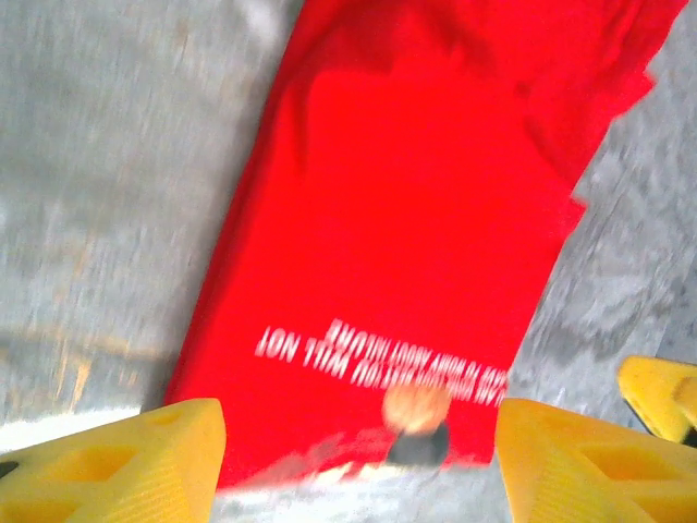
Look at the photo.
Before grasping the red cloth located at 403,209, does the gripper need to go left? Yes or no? no
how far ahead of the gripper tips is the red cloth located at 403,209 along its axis 13.1 cm.
